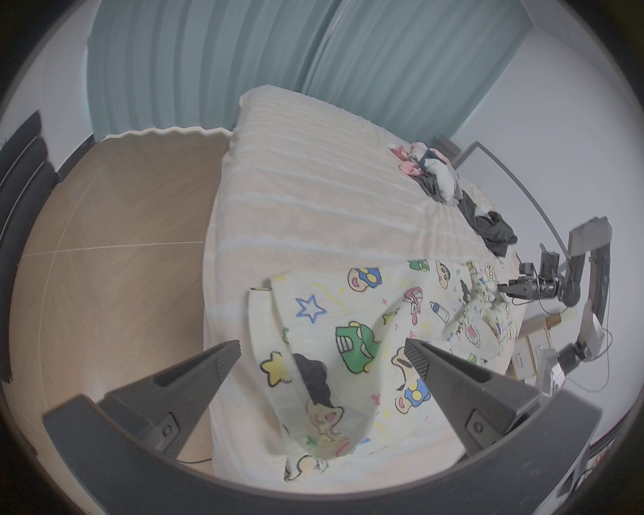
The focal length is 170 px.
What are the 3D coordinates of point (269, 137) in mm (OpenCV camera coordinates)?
(-119, -271, 335)

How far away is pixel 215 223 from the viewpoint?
0.279 meters

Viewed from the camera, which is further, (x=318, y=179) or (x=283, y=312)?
(x=318, y=179)

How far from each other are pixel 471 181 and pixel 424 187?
5.013 ft

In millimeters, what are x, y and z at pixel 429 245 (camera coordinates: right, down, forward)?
(225, -25, 329)

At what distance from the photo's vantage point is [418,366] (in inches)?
3.06

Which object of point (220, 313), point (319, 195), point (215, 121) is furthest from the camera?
point (215, 121)

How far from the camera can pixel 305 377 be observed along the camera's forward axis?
99mm

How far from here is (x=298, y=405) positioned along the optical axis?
90 mm

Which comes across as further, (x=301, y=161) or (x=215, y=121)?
(x=215, y=121)

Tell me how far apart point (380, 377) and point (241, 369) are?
0.112 meters

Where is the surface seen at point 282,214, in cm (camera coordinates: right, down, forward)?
(-5.2, -5.7, 22.4)

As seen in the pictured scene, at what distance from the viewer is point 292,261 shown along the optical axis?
0.188 meters

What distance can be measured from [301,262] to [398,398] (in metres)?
0.167

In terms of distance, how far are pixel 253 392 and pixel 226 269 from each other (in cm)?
12.2

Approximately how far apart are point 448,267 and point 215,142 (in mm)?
1414

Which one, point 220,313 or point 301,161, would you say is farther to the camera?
point 301,161

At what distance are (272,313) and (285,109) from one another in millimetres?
691

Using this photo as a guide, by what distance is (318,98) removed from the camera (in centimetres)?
100.7

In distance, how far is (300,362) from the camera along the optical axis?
10.5 centimetres

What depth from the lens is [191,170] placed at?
73.6 cm

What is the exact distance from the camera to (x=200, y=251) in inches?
22.04

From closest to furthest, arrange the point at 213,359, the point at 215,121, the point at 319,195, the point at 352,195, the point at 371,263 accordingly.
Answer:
the point at 213,359 → the point at 371,263 → the point at 319,195 → the point at 352,195 → the point at 215,121
